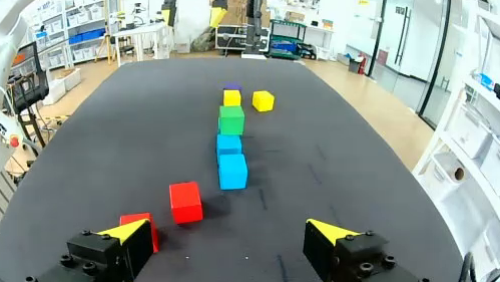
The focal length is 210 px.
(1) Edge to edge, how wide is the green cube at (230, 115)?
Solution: 3.3 centimeters.
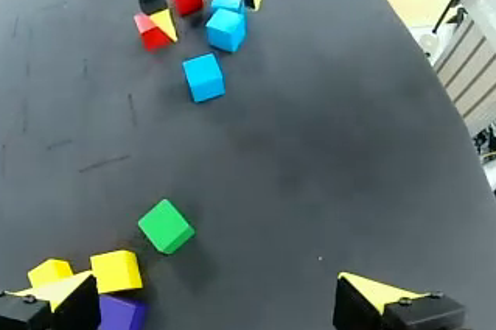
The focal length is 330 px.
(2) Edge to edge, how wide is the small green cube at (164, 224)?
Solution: 3.1 centimeters.
